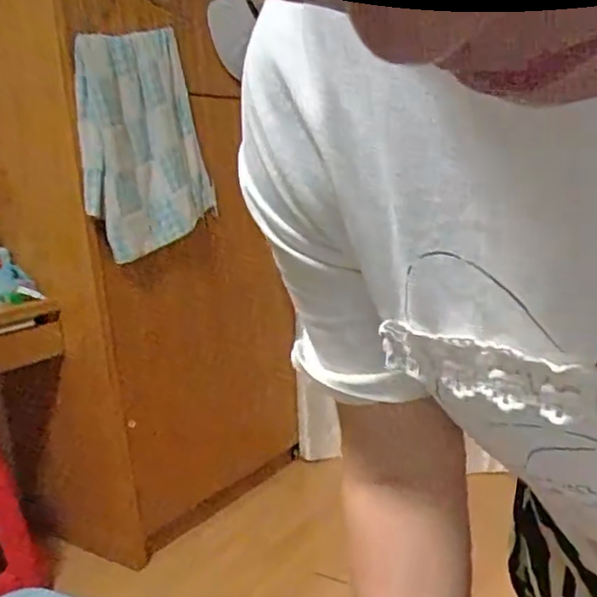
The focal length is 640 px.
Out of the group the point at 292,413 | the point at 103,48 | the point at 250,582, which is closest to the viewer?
the point at 103,48

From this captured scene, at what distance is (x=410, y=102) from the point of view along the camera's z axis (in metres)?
0.25

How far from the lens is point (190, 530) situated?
2.05 metres

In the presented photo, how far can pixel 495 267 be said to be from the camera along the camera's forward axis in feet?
0.83

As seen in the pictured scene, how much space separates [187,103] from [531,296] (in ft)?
5.64

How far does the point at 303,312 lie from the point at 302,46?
0.14 m

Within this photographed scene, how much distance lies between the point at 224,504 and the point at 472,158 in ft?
6.91

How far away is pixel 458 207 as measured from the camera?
25.6 centimetres

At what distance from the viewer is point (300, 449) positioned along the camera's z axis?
2.44 meters

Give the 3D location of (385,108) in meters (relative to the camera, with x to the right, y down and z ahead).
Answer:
(0.035, -0.077, 0.257)

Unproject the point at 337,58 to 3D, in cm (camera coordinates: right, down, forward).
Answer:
(1.6, -10.0, 26.4)

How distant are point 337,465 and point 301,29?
2.25 m

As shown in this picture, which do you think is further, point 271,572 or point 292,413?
point 292,413

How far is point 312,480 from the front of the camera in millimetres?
2327

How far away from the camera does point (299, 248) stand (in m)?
0.32

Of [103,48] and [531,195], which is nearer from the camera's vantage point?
[531,195]

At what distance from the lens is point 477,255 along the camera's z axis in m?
0.26

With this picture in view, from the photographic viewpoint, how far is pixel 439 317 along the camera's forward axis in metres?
0.28

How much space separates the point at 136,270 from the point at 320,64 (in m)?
1.64

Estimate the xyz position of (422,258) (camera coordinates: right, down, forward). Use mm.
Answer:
(54, -17, 275)

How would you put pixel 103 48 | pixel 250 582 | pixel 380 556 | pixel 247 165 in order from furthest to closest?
pixel 250 582 → pixel 103 48 → pixel 380 556 → pixel 247 165

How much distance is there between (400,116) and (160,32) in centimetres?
165.5

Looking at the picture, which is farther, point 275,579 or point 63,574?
point 275,579
